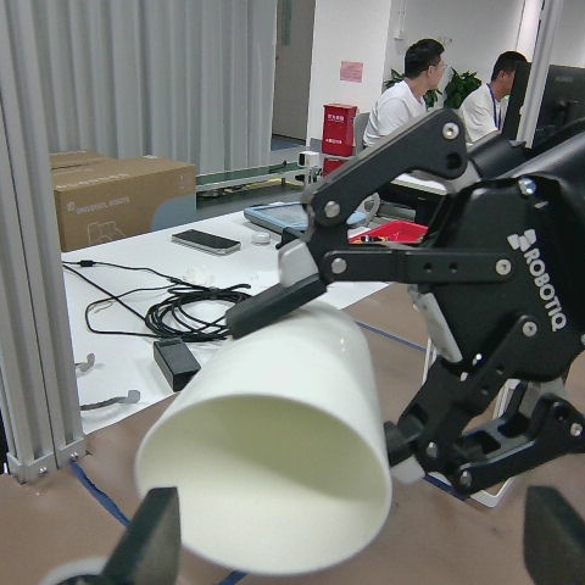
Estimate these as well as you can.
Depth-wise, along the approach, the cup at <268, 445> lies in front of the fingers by 0.06 m.
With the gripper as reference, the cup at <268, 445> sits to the left.
